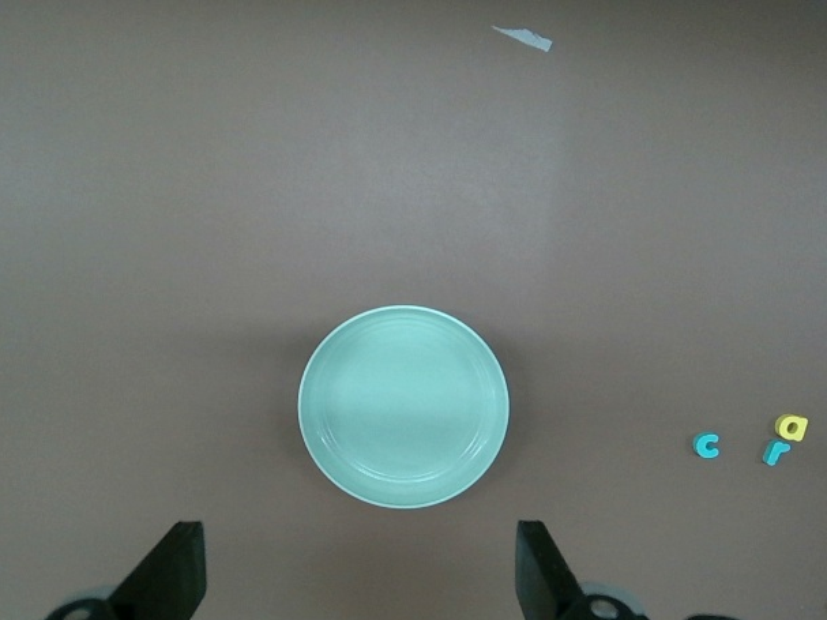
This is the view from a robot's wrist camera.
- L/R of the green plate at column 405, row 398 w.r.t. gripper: Right
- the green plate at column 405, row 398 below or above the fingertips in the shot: Above
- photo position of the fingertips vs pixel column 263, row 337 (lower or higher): Lower
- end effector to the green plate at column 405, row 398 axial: 0.348 metres
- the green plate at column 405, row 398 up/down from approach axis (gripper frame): 0.032 metres down
